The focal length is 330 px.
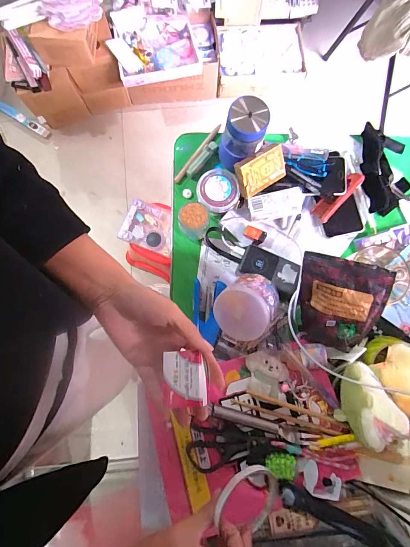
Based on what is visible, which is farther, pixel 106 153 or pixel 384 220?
pixel 106 153

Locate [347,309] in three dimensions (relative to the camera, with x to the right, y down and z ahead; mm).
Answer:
(207, 52, 478)

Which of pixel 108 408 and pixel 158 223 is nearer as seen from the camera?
pixel 158 223

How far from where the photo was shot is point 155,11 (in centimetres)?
115.6

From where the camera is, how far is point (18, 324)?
0.298 m

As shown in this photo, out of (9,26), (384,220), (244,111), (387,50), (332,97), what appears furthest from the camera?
(332,97)

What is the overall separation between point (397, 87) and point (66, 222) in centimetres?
153.1

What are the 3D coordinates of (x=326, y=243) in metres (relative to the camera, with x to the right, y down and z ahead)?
(0.224, -0.057, 0.596)

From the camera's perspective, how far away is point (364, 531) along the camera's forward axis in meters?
0.454

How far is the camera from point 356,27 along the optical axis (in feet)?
4.360

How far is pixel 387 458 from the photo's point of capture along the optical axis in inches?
19.29

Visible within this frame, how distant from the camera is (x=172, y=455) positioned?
0.492 m

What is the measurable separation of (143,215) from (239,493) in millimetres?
794

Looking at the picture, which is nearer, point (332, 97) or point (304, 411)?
point (304, 411)

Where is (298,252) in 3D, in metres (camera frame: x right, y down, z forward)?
(0.168, -0.039, 0.586)

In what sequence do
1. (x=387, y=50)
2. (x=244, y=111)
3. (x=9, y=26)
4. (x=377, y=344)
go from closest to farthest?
(x=244, y=111), (x=377, y=344), (x=9, y=26), (x=387, y=50)

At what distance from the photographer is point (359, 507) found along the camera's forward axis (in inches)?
19.75

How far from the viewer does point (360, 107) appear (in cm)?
127.8

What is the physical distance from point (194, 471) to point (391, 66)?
1464 mm

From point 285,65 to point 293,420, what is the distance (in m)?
1.363

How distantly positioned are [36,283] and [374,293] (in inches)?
16.57

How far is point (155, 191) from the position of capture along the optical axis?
4.215ft

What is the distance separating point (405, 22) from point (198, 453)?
4.774ft
